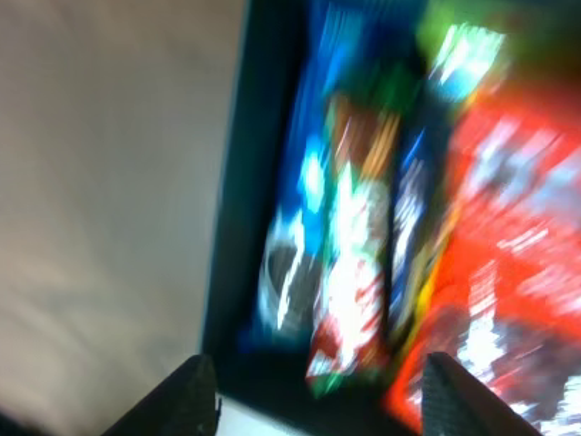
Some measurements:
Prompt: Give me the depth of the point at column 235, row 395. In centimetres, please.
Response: 21.5 centimetres or so.

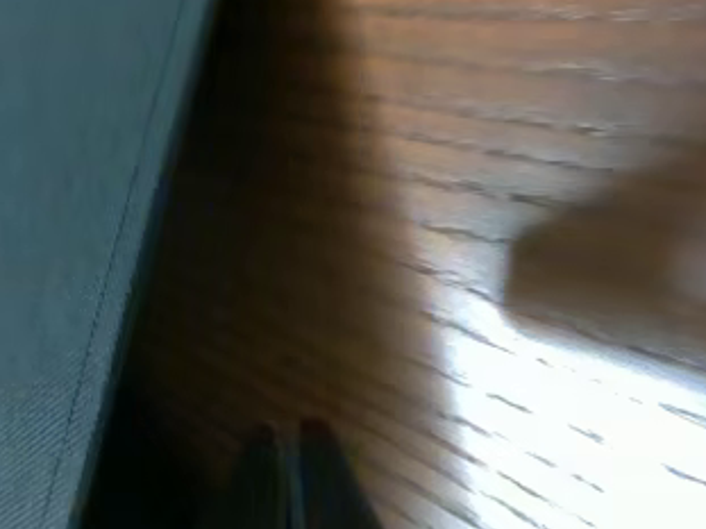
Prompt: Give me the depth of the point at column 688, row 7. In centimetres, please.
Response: 7.9 centimetres or so.

